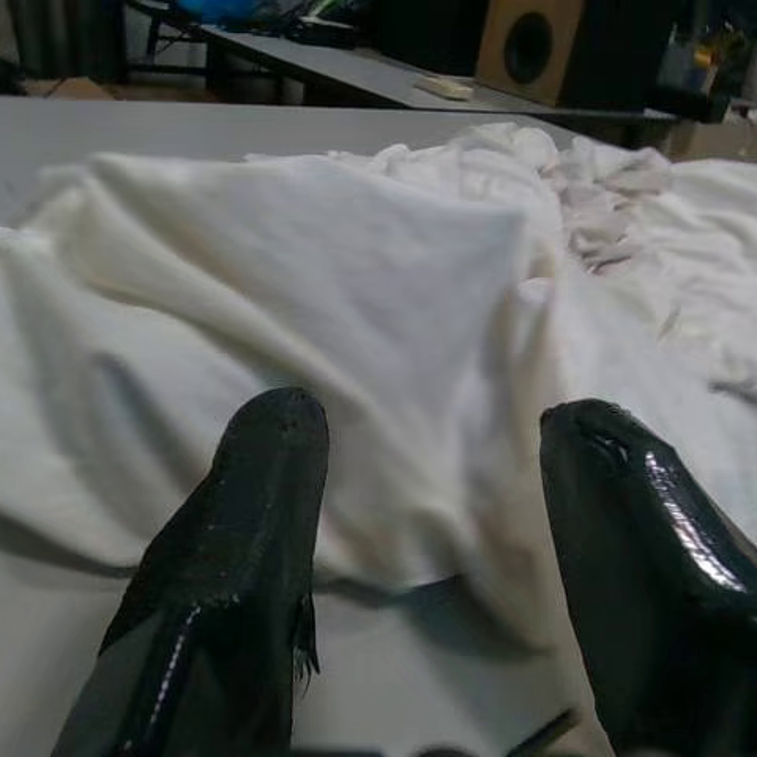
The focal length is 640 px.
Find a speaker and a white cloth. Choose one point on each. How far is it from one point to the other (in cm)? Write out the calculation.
Speaker: pixel (565, 54), depth: about 101.5 cm
White cloth: pixel (71, 361), depth: about 14.2 cm
Difference across the image: about 63.4 cm
Depth difference = 101.5 - 14.2 = 87.3 cm
Distance = sqrt(difference across the image^2 + depth difference^2) = sqrt(63.4^2 + 87.3^2) = 107.9 cm
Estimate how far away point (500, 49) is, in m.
1.114
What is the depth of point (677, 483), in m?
0.069
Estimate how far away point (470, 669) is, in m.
0.164
